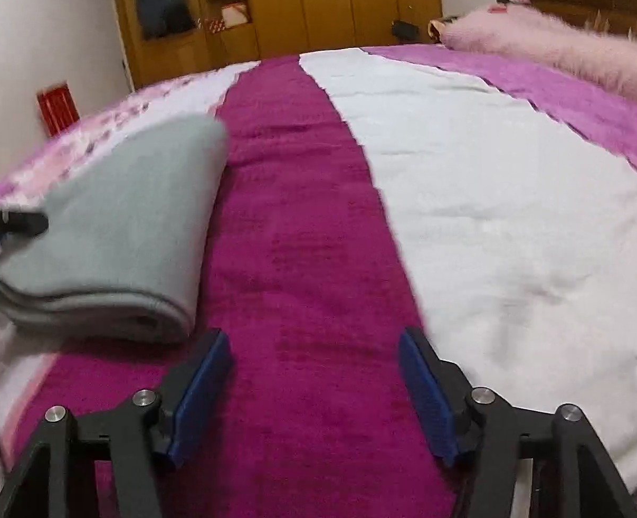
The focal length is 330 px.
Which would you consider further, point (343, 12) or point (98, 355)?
point (343, 12)

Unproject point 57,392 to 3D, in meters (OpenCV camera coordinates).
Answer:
(-0.117, 0.062, 0.103)

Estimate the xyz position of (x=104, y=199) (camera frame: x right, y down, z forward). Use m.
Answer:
(-0.125, -0.034, 0.157)

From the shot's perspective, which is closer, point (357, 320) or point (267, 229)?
point (357, 320)

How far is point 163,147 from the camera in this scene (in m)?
0.189

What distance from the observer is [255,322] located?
0.126m

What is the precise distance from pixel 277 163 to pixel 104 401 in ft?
0.681

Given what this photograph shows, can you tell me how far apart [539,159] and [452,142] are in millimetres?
81

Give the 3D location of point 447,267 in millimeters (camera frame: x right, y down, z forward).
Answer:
(59, 4, 142)

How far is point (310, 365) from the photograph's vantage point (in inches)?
4.32

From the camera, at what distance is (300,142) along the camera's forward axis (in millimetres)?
285

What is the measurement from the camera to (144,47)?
2463 millimetres

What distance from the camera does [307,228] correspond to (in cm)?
17.1

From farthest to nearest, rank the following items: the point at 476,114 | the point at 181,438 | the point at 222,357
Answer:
the point at 476,114
the point at 222,357
the point at 181,438

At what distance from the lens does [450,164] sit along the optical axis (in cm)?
22.3

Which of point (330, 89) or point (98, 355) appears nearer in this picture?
point (98, 355)

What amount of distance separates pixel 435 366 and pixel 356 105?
36.5 cm

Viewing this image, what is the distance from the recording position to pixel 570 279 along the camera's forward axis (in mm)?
124

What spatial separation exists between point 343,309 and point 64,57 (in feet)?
9.416

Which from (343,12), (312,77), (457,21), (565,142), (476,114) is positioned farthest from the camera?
(343,12)

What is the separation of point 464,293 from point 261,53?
282.3 cm

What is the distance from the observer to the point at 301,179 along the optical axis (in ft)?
0.731

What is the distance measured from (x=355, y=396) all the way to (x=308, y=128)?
0.936 ft
